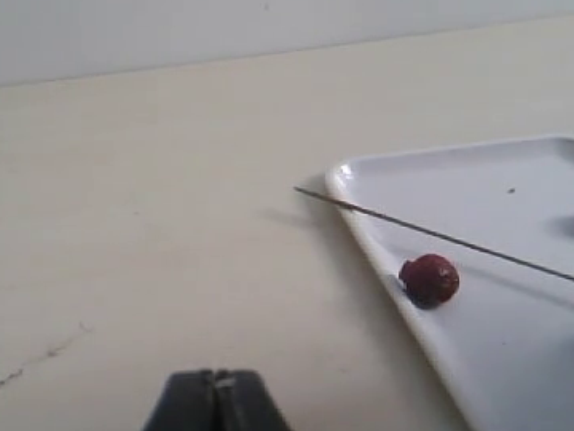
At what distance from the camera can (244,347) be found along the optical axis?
1.289ft

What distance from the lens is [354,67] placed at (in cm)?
68.9

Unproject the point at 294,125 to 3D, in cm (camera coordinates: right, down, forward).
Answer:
(0.5, -6.8, 59.9)

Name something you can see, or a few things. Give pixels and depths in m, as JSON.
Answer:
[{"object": "tray", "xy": [526, 415], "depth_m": 0.361}, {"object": "skewer", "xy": [466, 245], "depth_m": 0.468}]

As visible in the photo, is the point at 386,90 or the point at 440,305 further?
the point at 386,90

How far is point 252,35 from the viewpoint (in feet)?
2.304

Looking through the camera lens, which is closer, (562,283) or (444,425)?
(444,425)

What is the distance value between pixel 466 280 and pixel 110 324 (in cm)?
19.3

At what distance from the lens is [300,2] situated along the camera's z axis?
0.702m

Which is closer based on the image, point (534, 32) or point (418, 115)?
point (418, 115)

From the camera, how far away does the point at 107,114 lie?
0.613m

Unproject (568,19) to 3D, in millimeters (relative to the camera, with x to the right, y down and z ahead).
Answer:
(264, -185, 783)

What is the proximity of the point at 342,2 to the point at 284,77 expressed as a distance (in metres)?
0.098

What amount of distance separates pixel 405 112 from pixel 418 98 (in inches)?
1.15

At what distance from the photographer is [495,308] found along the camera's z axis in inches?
16.58

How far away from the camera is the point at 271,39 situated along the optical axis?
0.711 meters

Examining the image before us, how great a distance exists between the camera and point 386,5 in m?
0.732
